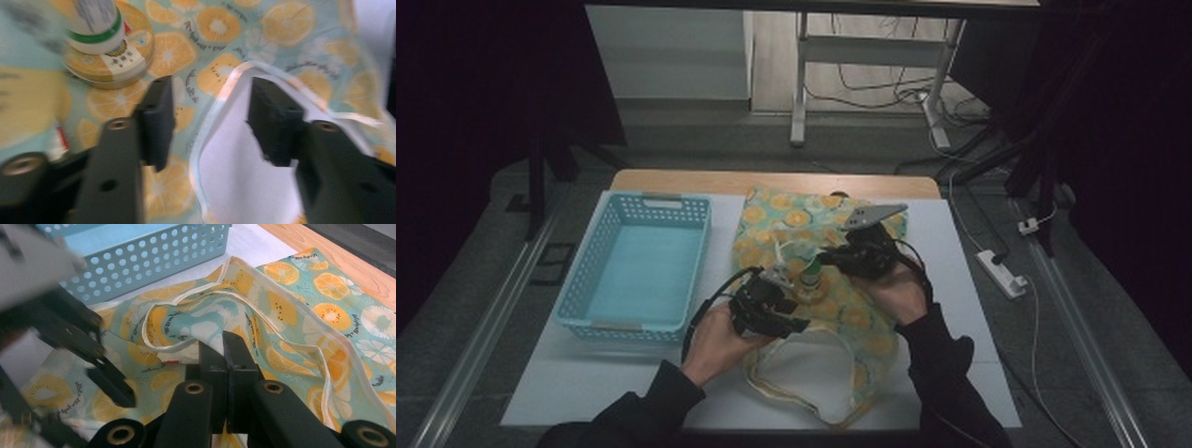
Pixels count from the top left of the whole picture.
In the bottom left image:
- which nearer the cloth at (346, 317) vs point (1, 315): point (1, 315)
- point (121, 388) depth (from camera): 172 mm
- range to point (123, 248): 272 mm
- point (320, 272) depth estimate: 334 mm
- point (358, 238) z-depth: 1465 mm
- farther object (point (225, 423) | point (149, 384)): point (149, 384)
- the cloth at (346, 317) distance from point (149, 384): 247 mm
- point-to-point distance point (121, 388)–point (320, 272): 314 mm
